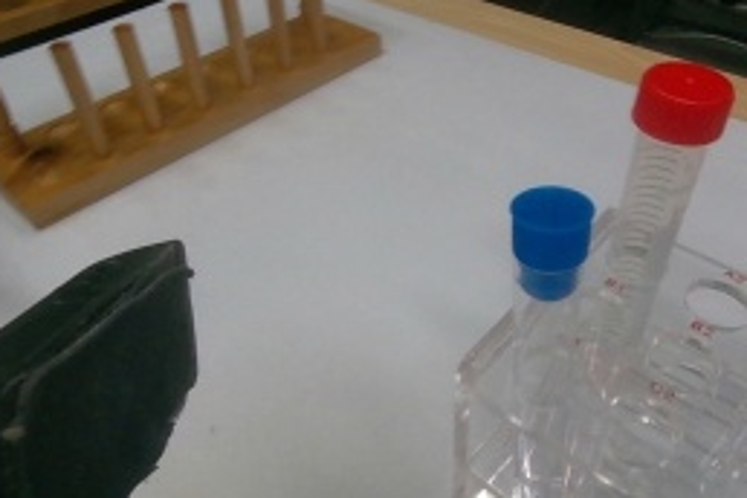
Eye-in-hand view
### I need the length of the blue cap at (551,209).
Approx. 23mm.

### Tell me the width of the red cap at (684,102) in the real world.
Approx. 19mm.

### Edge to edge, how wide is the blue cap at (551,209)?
Approx. 14mm.

